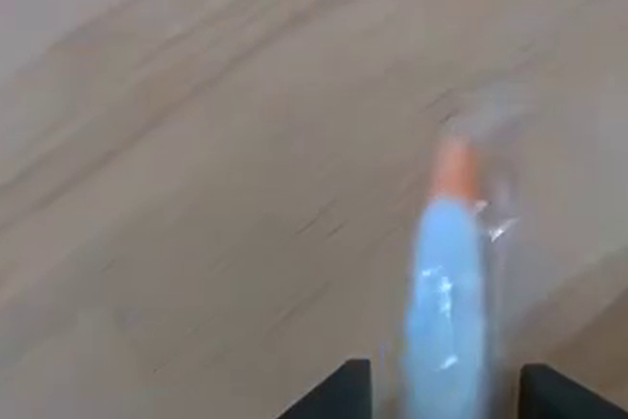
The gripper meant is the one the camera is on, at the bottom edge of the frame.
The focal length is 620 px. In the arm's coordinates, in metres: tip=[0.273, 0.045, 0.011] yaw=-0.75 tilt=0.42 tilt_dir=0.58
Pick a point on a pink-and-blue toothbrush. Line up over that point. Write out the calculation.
Pink-and-blue toothbrush: pixel (442, 350)
Going straight down, the gripper lands at: (439, 395)
Error right in the picture ≈ 0.000 m
Error up in the picture ≈ 0.008 m
Picture right, in the arm's axes = (cos(yaw), sin(yaw)) = (cos(-0.75), sin(-0.75)) = (0.732, -0.682)
Picture up, in the arm's axes = (-sin(yaw), cos(yaw)) = (0.682, 0.732)
Move = error right × picture right + error up × picture up = 0.000 × (0.732, -0.682) + 0.008 × (0.682, 0.732) = (0.005, 0.006) m
Target = tip + move = (0.273, 0.045) + (0.005, 0.006) = (0.278, 0.051) m
Distance to move = √(0.005² + 0.006²) = 0.008 m
Lined up already (within 0.02 m)? 0.008 < 0.02, so yes
